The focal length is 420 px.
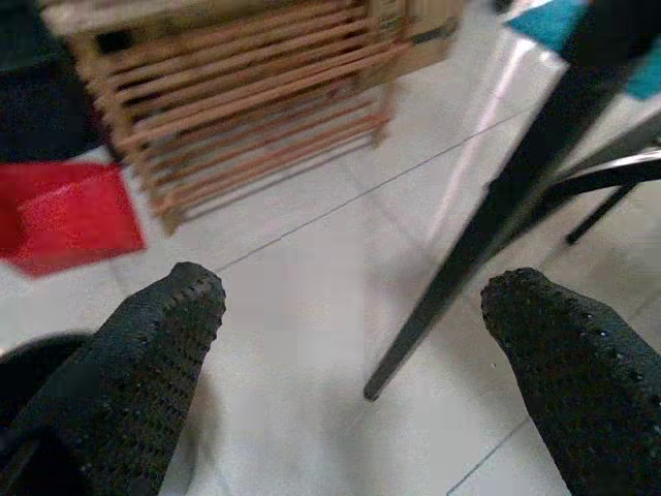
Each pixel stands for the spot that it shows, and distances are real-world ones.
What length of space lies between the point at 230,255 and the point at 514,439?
0.587 m

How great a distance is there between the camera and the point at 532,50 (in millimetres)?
1167

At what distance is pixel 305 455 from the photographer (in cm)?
62.9

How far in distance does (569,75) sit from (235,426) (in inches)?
25.07

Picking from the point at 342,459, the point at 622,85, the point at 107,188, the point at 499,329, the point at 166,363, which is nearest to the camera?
the point at 166,363

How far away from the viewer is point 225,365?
69.5 cm

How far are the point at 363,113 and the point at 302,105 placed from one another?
14.5 cm

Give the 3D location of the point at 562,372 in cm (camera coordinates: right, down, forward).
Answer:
(4.3, 2.3, 7.6)

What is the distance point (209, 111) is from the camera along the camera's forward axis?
2.343ft

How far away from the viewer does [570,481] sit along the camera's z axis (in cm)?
7.5

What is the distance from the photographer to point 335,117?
0.964 m

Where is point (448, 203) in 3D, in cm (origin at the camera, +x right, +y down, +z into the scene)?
(26.0, -9.2, 90.3)

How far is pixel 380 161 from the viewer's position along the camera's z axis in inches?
37.24

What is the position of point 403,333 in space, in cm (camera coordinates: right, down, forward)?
(8.0, 9.4, 44.8)

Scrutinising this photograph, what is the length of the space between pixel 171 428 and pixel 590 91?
187 mm

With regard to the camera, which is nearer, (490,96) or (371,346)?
(371,346)

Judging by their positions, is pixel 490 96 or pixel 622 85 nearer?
pixel 622 85

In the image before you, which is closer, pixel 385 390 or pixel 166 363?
pixel 166 363

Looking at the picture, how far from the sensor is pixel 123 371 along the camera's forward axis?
0.062 metres

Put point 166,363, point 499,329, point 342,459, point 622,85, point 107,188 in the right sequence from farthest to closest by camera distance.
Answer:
point 107,188 > point 342,459 > point 622,85 > point 499,329 > point 166,363

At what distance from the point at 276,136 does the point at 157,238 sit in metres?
0.331

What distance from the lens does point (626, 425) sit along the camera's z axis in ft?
0.200

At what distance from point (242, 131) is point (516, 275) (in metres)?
0.908
